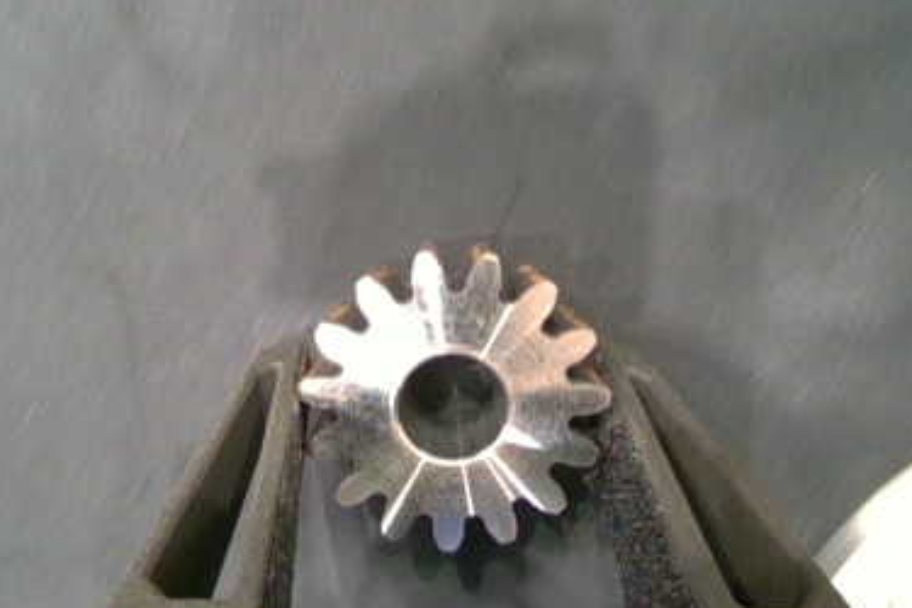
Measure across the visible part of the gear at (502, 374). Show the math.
Actual size ≈ 3.9 cm
Edge pixels: (345, 457), (589, 329)
Size in pixels = sqrt((589 - 345)^2 + (457 - 329)^2) = 276 px
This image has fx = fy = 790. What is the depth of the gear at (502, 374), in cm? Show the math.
Distance from the camera = focal length * actual size / size in pixels = 790 * 3.9 / 276 = 11.2 cm
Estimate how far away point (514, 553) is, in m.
0.14
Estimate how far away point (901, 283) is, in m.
0.12
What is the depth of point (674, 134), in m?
0.12
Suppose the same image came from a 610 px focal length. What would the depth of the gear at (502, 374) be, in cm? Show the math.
Distance from the camera = focal length * actual size / size in pixels = 610 * 3.9 / 276 = 8.6 cm
